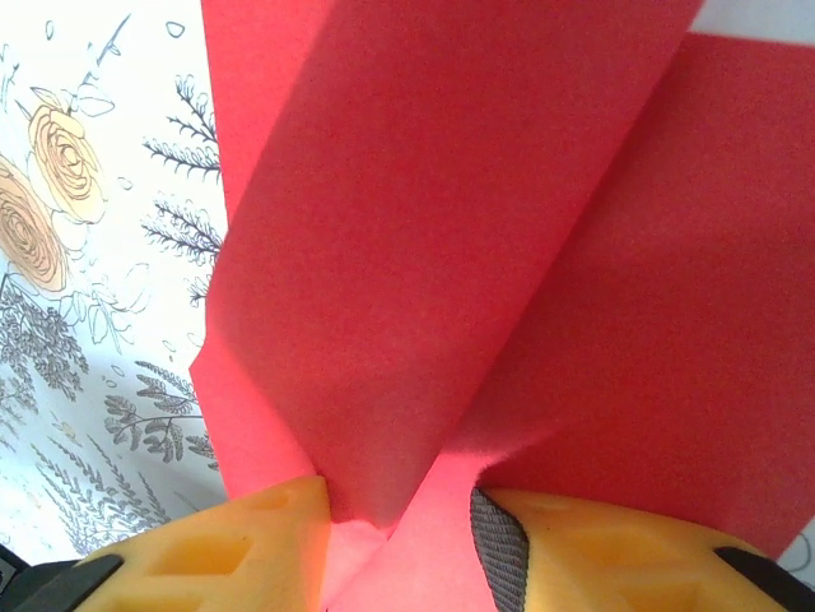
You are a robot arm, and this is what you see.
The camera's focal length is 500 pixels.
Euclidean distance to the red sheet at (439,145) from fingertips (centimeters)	6.4
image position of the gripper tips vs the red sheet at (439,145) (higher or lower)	lower
